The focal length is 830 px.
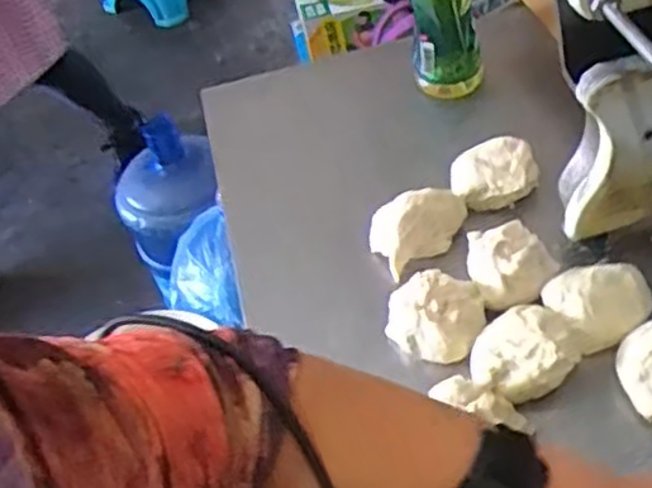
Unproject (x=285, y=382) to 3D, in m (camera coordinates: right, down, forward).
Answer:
(-0.018, 0.062, 0.376)

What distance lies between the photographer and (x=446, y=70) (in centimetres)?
82.3

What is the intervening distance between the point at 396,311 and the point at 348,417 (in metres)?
0.261

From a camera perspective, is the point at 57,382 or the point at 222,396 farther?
the point at 222,396

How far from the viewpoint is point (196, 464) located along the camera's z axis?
328 millimetres

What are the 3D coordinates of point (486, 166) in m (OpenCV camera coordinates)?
(0.140, -0.068, 0.710)

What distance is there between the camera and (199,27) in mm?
2344

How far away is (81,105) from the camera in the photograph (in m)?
1.801

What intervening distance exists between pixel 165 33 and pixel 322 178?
154.4cm

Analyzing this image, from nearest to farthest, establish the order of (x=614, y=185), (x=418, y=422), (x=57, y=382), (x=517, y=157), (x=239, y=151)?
(x=57, y=382) → (x=418, y=422) → (x=614, y=185) → (x=517, y=157) → (x=239, y=151)

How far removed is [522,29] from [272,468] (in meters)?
0.627

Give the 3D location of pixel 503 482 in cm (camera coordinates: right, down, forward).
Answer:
(8.1, 10.9, 37.4)

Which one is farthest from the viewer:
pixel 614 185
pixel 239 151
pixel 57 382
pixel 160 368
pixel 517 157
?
pixel 239 151

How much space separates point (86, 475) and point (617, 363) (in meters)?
0.412

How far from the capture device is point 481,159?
714 mm

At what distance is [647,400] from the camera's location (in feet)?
1.812

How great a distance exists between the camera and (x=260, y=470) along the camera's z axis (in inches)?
14.20

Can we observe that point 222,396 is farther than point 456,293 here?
No

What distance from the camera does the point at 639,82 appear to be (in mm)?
548

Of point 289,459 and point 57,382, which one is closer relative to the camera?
point 57,382

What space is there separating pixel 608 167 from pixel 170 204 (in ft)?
3.180

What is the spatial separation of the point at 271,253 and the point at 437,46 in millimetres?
335

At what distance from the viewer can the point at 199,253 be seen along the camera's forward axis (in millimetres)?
1276
